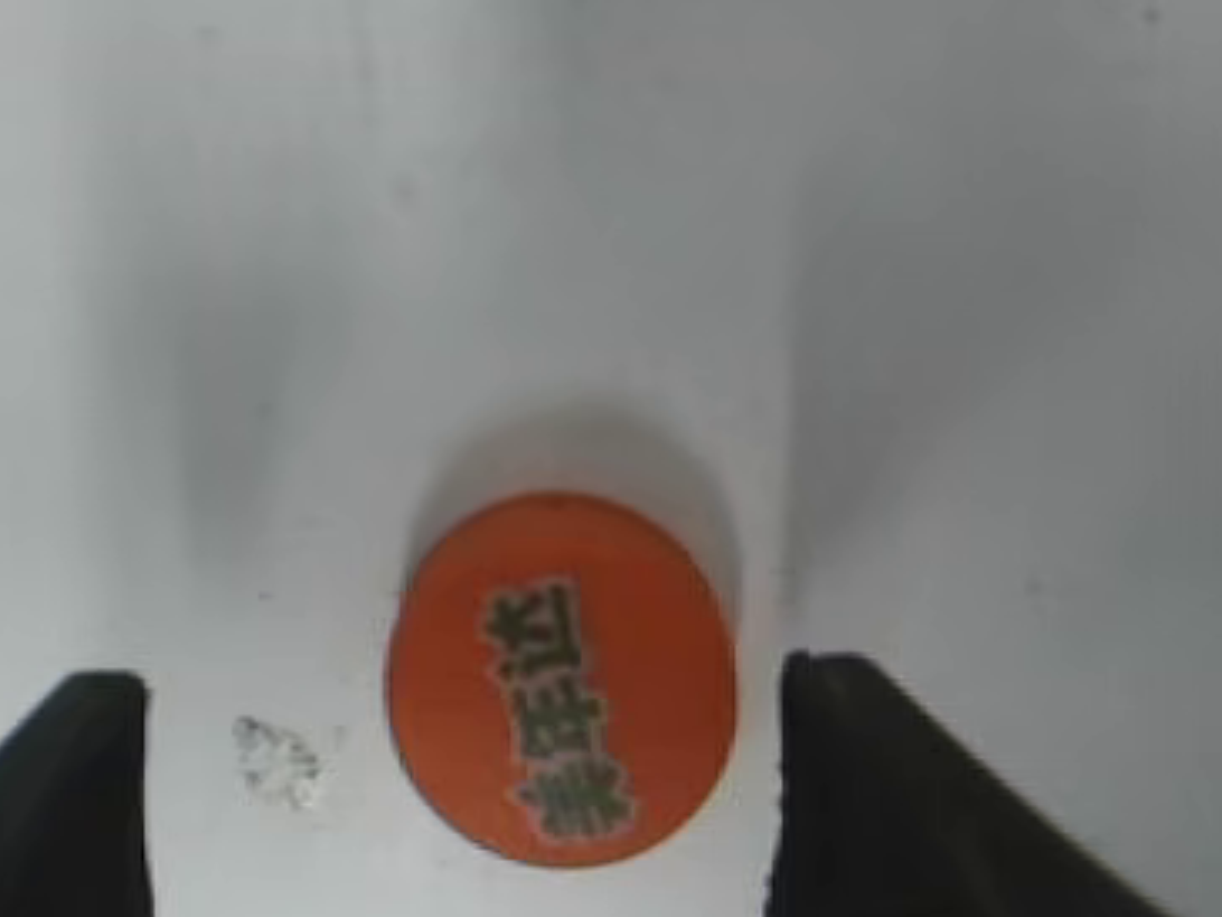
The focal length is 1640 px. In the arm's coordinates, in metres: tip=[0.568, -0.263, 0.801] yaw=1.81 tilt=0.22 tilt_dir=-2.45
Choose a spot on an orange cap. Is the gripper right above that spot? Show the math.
Orange cap: pixel (558, 680)
Where the gripper would land: (474, 743)
Gap right in the image ≈ 0.007 m
Gap up in the image ≈ 0.006 m
Image right, in the arm's axes = (cos(yaw), sin(yaw)) = (cos(1.81), sin(1.81)) = (-0.237, 0.972)
Image up, in the arm's axes = (-sin(yaw), cos(yaw)) = (-0.972, -0.237)
Move = gap right · image right + gap up · image up = 0.007 · (-0.237, 0.972) + 0.006 · (-0.972, -0.237) = (-0.007, 0.005) m
Target = tip + move = (0.568, -0.263) + (-0.007, 0.005) = (0.561, -0.258) m
Length of the move = √((-0.007)² + 0.005²) = 0.009 m
Lined up (within 0.02 m)? 0.009 < 0.02, so yes
